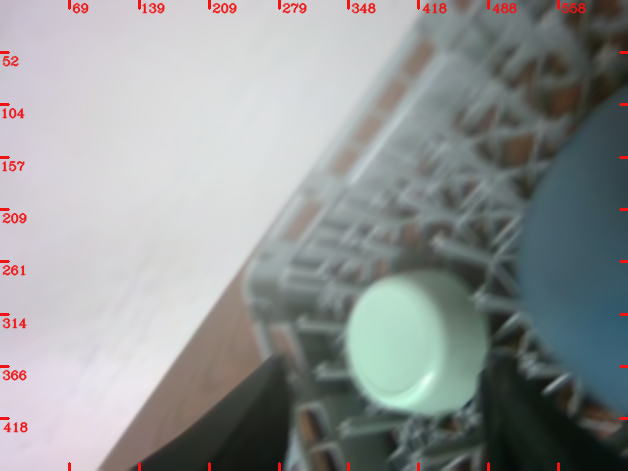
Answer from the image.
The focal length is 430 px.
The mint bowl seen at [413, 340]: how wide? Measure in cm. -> 11.3cm.
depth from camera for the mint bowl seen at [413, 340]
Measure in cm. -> 30.5cm.
